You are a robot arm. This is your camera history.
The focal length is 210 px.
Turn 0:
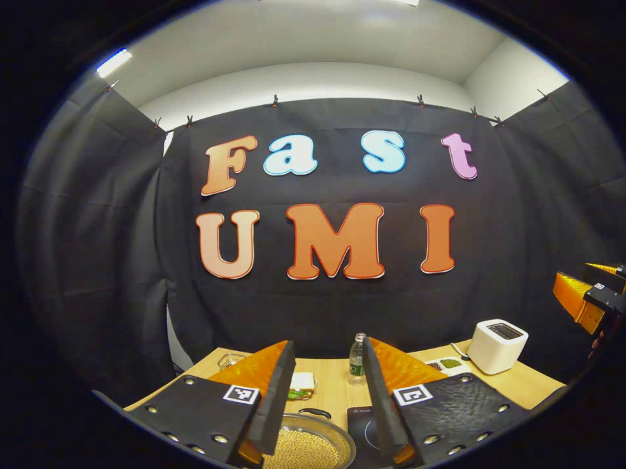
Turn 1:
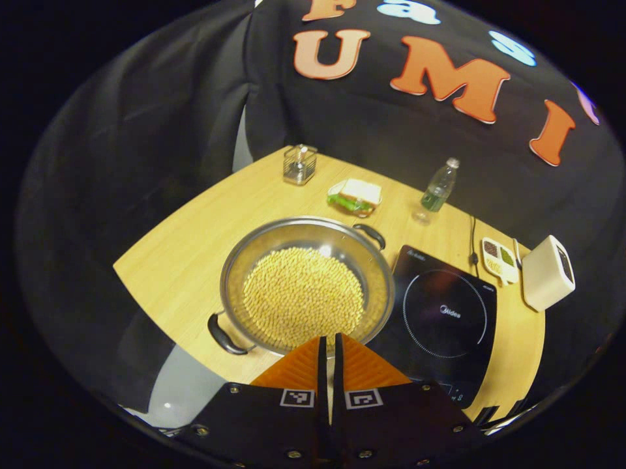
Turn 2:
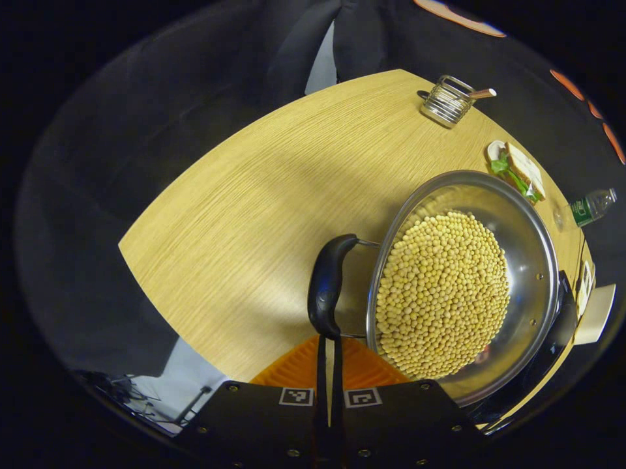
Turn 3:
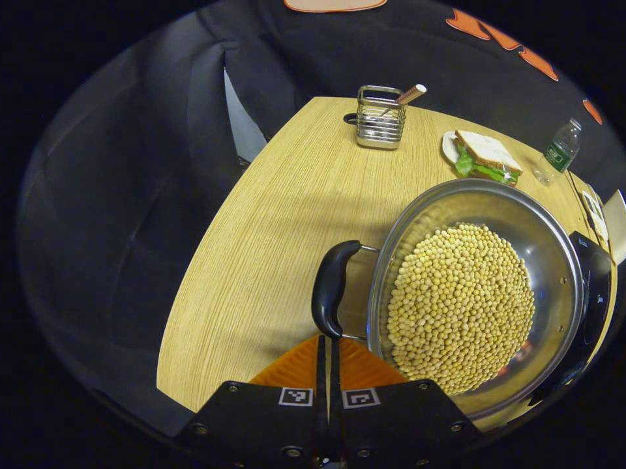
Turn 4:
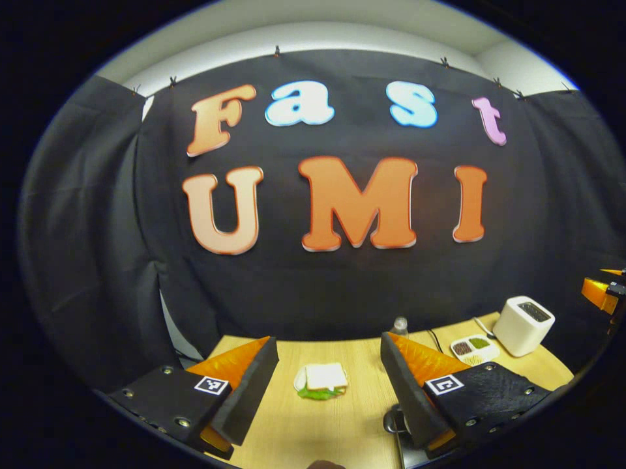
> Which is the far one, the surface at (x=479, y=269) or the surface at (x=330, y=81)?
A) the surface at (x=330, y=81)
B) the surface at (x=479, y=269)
B)
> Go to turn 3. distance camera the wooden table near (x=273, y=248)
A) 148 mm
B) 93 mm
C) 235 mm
C)
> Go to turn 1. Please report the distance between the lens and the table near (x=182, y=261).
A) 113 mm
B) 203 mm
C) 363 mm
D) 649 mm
C)
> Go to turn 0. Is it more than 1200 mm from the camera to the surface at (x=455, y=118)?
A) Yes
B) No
B)
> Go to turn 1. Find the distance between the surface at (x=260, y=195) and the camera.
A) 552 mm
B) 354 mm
A)
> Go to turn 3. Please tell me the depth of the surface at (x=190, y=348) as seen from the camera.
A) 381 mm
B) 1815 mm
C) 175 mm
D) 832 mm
C)
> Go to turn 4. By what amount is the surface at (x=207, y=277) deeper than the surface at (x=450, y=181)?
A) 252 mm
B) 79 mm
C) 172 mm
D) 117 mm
D)
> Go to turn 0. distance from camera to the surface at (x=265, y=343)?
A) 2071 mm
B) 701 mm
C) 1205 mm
B)
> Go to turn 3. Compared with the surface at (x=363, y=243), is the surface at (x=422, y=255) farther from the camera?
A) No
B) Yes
A)
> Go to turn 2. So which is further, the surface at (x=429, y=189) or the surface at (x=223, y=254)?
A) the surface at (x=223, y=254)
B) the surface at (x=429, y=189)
A)
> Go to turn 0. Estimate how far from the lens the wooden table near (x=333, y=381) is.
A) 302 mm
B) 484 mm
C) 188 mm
B)
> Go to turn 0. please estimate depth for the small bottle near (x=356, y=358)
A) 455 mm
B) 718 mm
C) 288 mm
A)
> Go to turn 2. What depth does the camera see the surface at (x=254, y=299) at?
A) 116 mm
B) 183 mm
B)
